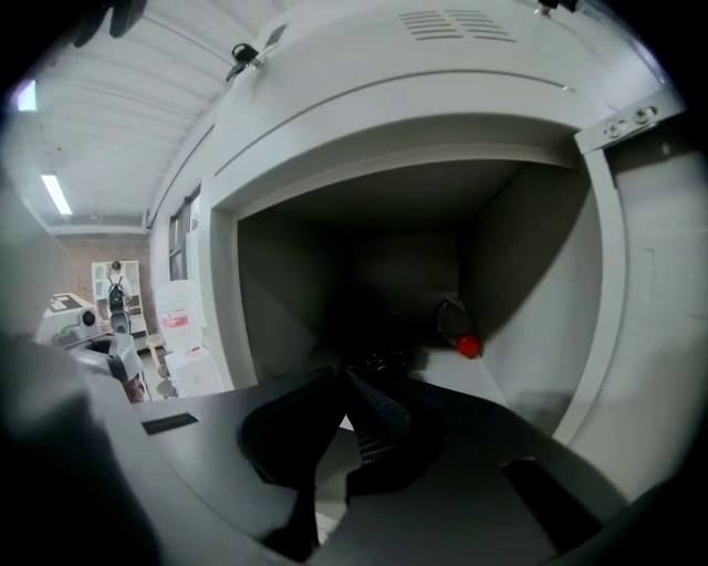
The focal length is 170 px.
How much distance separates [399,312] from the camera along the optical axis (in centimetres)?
44.7

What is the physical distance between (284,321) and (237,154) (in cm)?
19.5

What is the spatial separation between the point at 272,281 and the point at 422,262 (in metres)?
0.36

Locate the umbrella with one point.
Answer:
(456,326)

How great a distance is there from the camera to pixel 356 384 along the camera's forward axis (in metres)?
0.09

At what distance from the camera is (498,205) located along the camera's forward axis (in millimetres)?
158

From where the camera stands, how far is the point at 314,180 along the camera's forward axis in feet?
0.32

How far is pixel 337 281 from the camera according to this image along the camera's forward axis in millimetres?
380

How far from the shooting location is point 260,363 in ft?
0.54

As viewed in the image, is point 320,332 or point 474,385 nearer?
point 474,385

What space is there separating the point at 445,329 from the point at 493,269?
154 mm

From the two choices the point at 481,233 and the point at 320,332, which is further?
the point at 320,332

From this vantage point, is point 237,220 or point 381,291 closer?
point 237,220

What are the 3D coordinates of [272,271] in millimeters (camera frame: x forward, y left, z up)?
(197, 100, 12)

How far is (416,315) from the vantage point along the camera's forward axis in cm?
43.1

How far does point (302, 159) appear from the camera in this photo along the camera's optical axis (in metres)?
0.08

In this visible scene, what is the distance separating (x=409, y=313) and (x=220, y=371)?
420mm

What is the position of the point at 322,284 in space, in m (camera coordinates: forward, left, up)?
(0.316, 0.058, -0.007)
